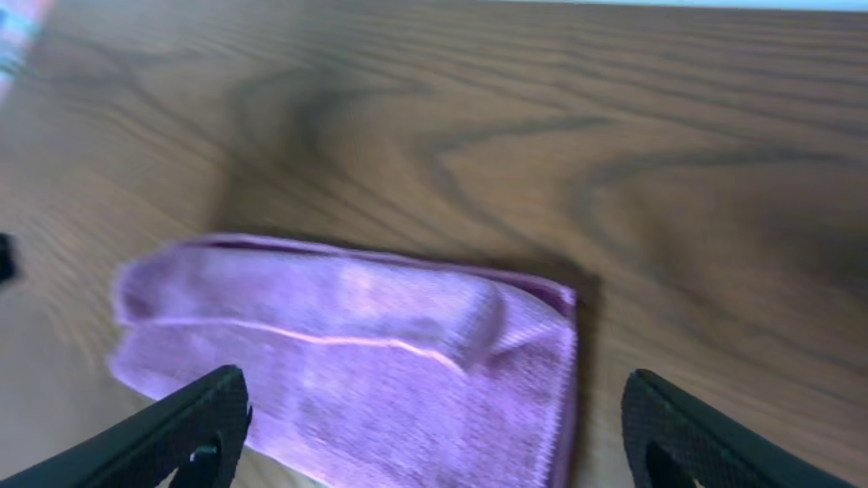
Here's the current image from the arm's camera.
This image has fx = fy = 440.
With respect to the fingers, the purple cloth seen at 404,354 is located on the left.
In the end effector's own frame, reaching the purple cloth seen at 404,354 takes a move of 0.014 m to the left, 0.078 m down and 0.113 m forward.
